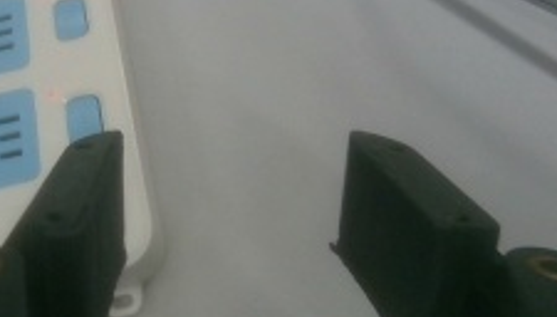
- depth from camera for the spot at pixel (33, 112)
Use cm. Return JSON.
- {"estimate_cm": 16.7}
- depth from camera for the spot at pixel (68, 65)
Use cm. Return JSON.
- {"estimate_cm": 17.4}
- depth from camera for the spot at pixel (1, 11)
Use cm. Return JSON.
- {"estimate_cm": 18.1}
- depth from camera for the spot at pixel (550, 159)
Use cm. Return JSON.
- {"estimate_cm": 20.5}
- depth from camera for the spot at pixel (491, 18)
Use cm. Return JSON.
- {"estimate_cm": 22.5}
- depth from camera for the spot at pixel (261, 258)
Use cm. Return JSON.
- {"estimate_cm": 18.5}
